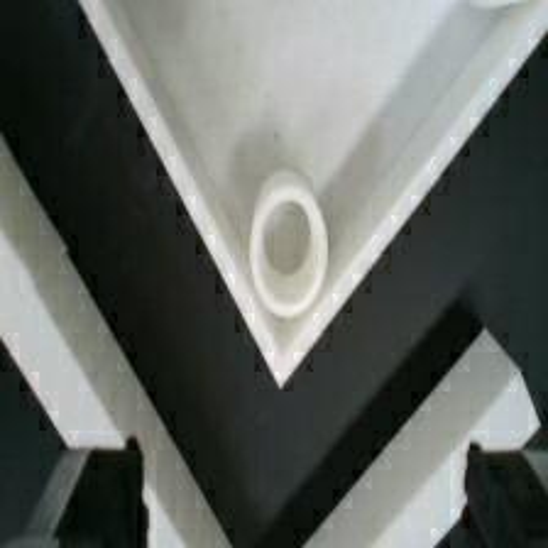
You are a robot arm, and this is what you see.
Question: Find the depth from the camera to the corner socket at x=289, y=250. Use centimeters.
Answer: 19.1 cm

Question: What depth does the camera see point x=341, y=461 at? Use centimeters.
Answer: 21.3 cm

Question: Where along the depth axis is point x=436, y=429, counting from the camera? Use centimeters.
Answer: 19.3 cm

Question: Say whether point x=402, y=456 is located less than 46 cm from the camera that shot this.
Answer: yes

